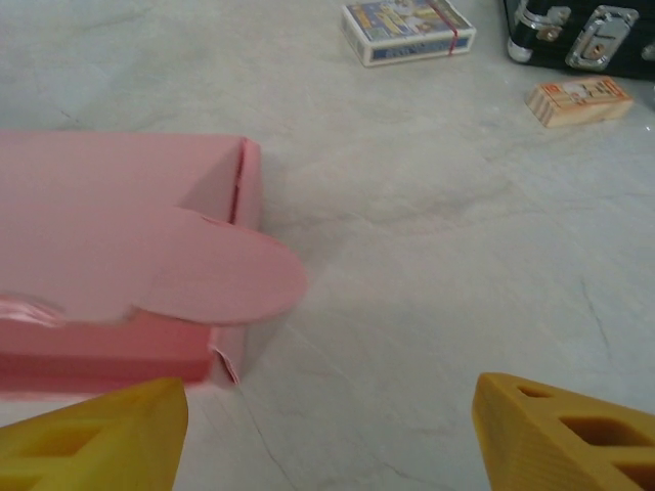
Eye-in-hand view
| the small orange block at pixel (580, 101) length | 0.06 m |
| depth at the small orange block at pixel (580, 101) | 0.26 m |
